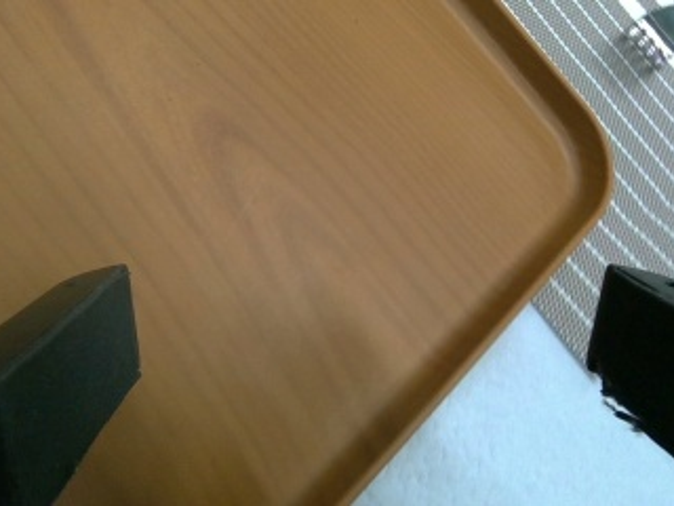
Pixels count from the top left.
Input: For the log: distance between the point near (660, 30) and the surface at (458, 348)?
Output: Around 200mm, point to point.
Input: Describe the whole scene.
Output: A brown tray with a wood-grain pattern and a raised rim fills most of the view. Beside it are a grey mat with white stripes and a pale bluish-white surface, with part of a shiny metal object at the top right. Two dark gripper fingers reach in from the left and right edges.
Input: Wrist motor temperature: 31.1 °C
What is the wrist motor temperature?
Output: 31.1 °C
Input: Which is farther away in this picture, the surface at (573, 22) or the surface at (207, 245)?
Output: It would be the surface at (573, 22).
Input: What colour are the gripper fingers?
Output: Black
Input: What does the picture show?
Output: A close view of a brown wood-grain tray with rounded corners, between two dark gripper fingers.
